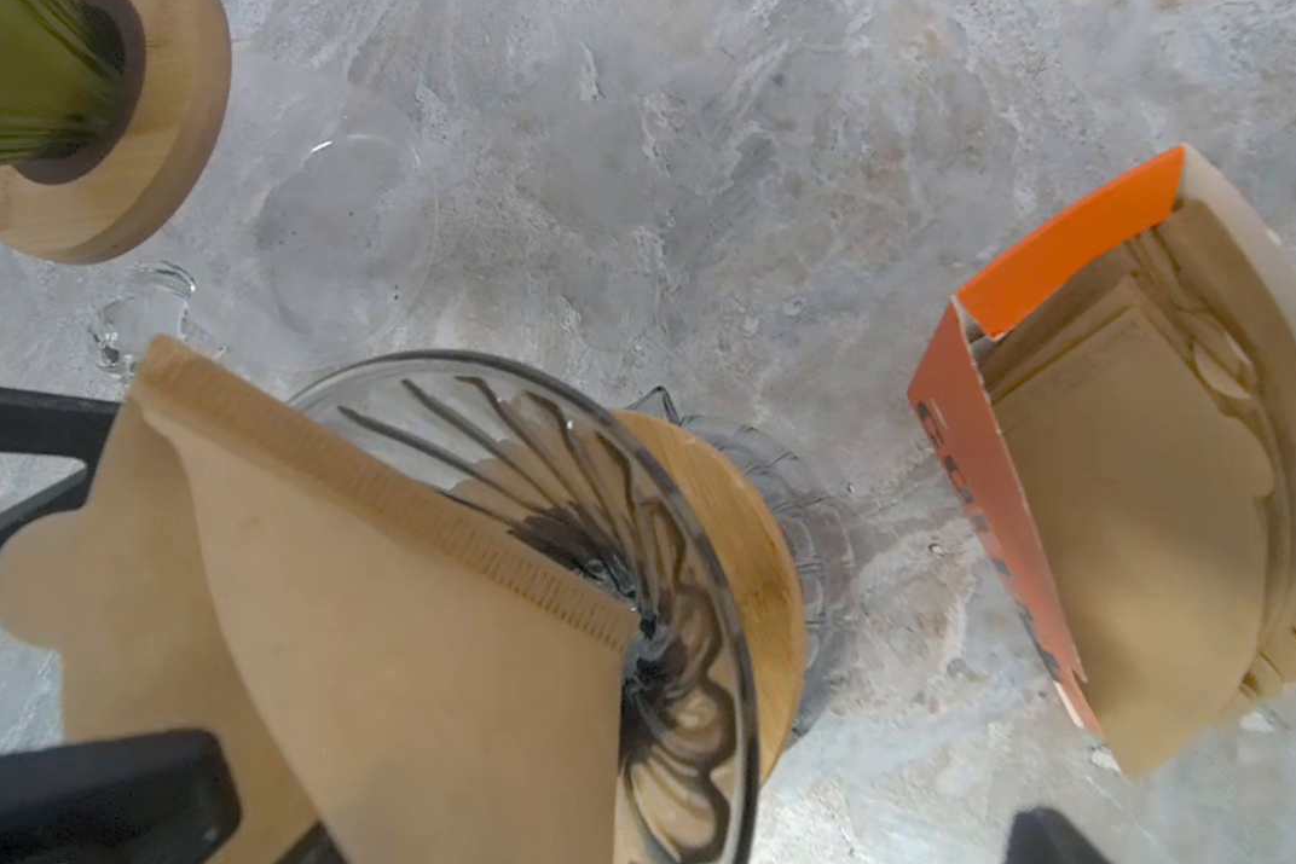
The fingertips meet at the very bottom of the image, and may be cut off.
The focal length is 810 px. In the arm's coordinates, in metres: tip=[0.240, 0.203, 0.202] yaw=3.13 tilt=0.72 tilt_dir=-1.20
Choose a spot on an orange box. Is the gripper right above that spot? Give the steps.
Orange box: at (1007, 291)
Spot straight below the gripper: (727, 804)
Error right in the image ≈ 0.046 m
Error up in the image ≈ 0.083 m
Image right, in the arm's axes = (cos(yaw), sin(yaw)) = (cos(3.13), sin(3.13)) = (-1.000, 0.012)
Image up, in the arm's axes = (-sin(yaw), cos(yaw)) = (-0.012, -1.000)
Move = error right × image right + error up × image up = 0.046 × (-1.000, 0.012) + 0.083 × (-0.012, -1.000) = (-0.047, -0.082) m
Target = tip + move = (0.240, 0.203) + (-0.047, -0.082) = (0.193, 0.121) m
Distance to move = √((-0.047)² + (-0.082)²) = 0.095 m
Lined up (within 0.02 m)? 0.095 ≥ 0.02, so no
